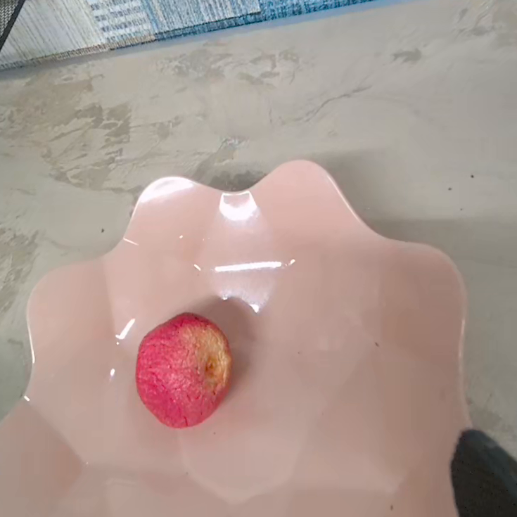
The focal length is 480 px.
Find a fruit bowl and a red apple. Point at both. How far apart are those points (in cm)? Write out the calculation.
Fruit bowl: pixel (281, 511), depth ≈ 23.8 cm
Red apple: pixel (183, 367), depth ≈ 24.9 cm
Gap in the image plane ≈ 8.1 cm
Depth gap = 24.9 - 23.8 = 1.1 cm
Straight-line distance = sqrt(gap in the image plane^2 + depth gap^2) = sqrt(8.1^2 + 1.1^2) = 8.2 cm
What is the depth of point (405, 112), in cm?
36.4
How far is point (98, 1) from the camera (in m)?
0.552
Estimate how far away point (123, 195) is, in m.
0.418
